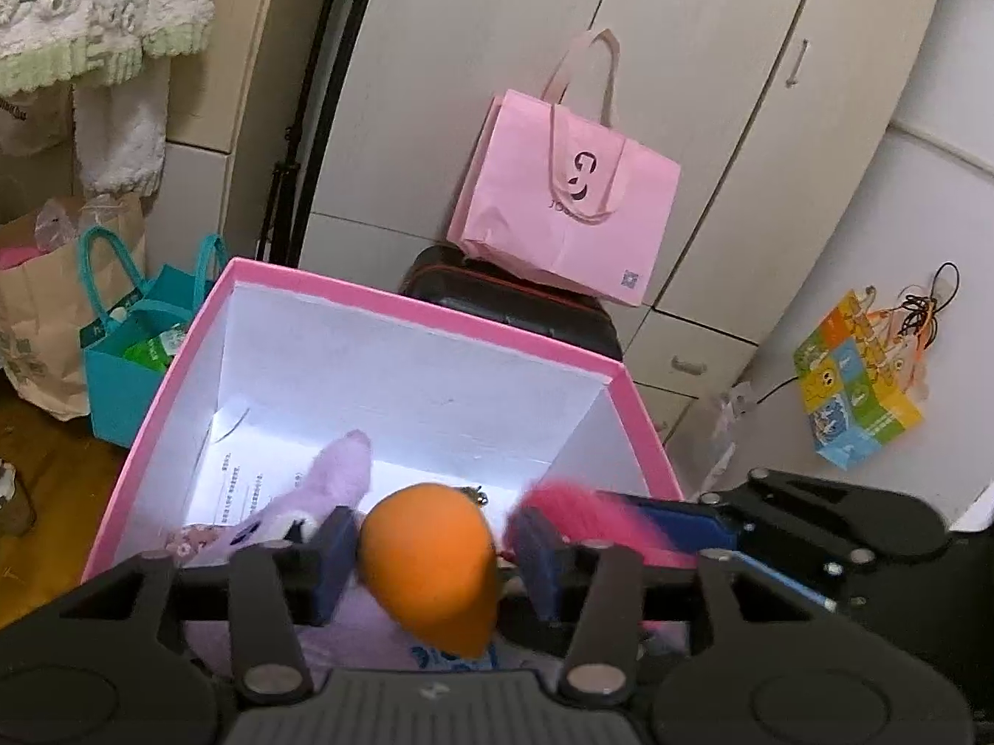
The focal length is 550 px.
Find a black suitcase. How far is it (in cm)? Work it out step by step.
Location: (512, 297)
Opposite edges: (412, 265), (614, 326)
Size in the image = sqrt((614 - 412)**2 + (326 - 265)**2) = 211 px
Actual size ~ 35.2 cm
Distance = focal length * actual size / size in the image = 550 * 35.2 / 211 = 91.8 cm
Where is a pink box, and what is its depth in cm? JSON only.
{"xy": [424, 309], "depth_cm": 25.6}
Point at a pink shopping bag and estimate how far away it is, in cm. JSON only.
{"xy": [566, 201], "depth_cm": 78.8}
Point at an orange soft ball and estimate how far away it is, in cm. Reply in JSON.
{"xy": [427, 566], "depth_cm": 13.2}
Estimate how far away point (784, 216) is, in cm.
92.2
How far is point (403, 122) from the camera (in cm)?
80.9
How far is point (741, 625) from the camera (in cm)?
6.6
